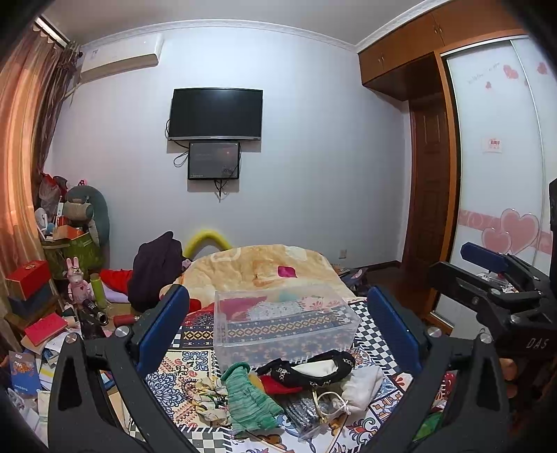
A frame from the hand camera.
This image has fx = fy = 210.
distance the black slipper near (310, 369) and the patterned bedspread near (181, 366)
Use centimetres. Answer: 22.8
Of the black slipper near (310, 369) and the green knit sock near (249, 401), is the latter farther from the camera? Answer: no
Let me know the depth of the dark garment near (155, 268). Use centimetres. Answer: 83.9
If I'm looking through this camera, how far away is the white cloth near (360, 385)? Use centimetres. Answer: 21.5
For this image, determine the depth of the patterned bedspread near (181, 366). Use centimetres. Answer: 29.2
If I'm looking through this camera, how far away is the yellow blanket near (257, 268)? Use centimetres. Answer: 94.8
